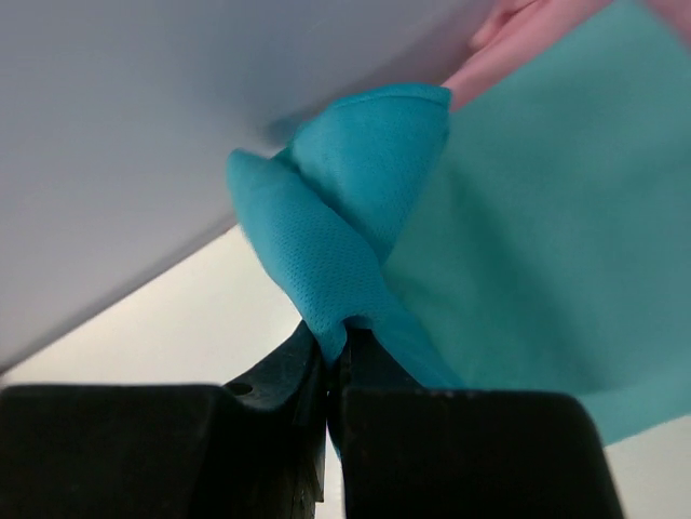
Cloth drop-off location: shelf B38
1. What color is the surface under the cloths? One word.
White
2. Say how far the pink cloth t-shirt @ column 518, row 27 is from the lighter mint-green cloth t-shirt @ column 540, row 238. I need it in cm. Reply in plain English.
Somewhere around 11.7 cm.
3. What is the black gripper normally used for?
Grasping and holding objects
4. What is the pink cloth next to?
The pink cloth is next to the mint-green cloth.
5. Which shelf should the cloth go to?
The cloth should go to shelf B38.
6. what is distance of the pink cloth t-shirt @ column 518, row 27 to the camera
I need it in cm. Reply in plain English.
Close to 23.1 cm.
